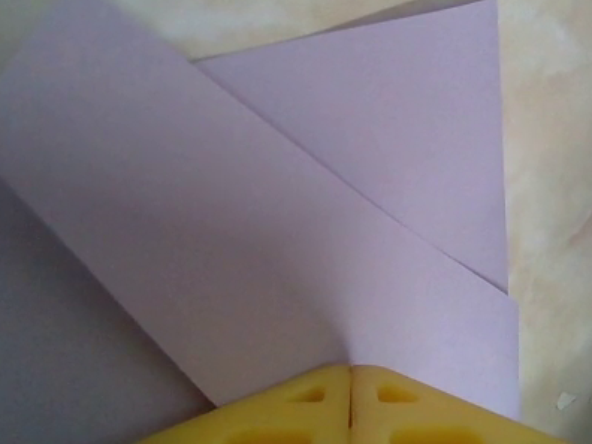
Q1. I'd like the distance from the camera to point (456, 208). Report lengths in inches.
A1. 4 in

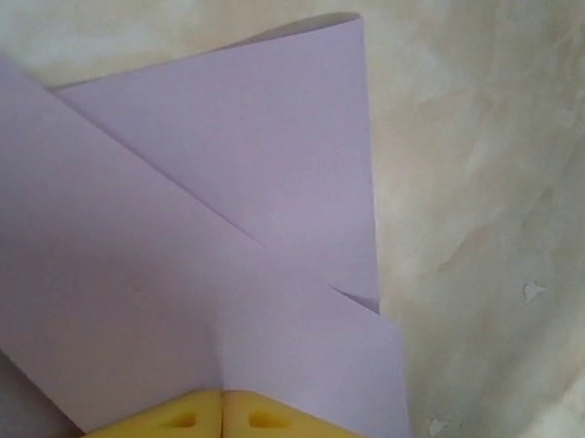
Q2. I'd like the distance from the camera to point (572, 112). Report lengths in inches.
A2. 7 in

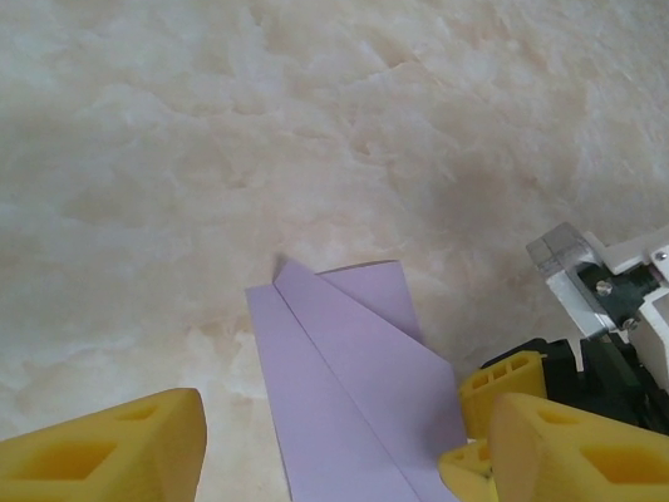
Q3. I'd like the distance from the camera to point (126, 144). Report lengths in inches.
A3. 9 in

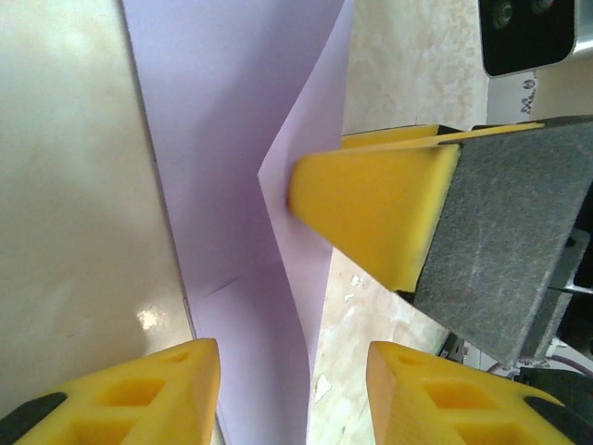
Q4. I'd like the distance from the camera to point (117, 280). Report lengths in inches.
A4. 3 in

